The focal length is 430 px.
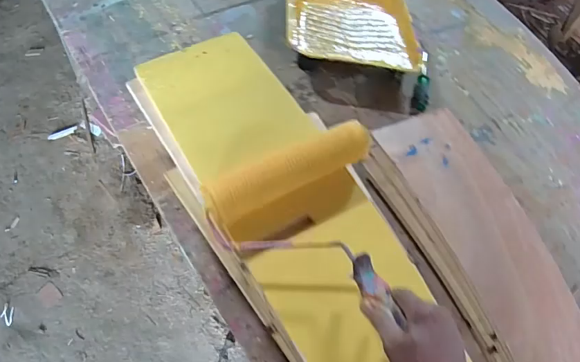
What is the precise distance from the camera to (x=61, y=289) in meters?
1.388

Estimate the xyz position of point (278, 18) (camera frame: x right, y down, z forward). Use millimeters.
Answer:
(-20, -391, 965)

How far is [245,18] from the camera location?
95.4 cm

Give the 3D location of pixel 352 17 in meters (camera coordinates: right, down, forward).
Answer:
(0.150, -0.394, 0.956)

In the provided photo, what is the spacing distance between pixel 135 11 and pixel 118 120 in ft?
1.136

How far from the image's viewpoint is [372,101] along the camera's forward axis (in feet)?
2.887

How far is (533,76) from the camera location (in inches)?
39.75

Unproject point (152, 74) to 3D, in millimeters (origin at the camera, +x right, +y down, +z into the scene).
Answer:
(-223, -187, 675)

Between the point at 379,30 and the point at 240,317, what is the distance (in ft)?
2.328

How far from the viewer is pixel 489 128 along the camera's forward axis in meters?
0.882

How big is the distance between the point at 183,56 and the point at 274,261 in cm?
39.7

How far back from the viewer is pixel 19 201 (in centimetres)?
153.4

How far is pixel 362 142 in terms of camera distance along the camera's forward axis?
0.592m

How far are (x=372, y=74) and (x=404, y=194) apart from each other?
1.032ft

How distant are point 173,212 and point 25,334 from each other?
1.112 metres

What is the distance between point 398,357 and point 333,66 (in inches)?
25.40

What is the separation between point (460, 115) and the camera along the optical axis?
2.915ft

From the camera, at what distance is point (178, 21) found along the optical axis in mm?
926
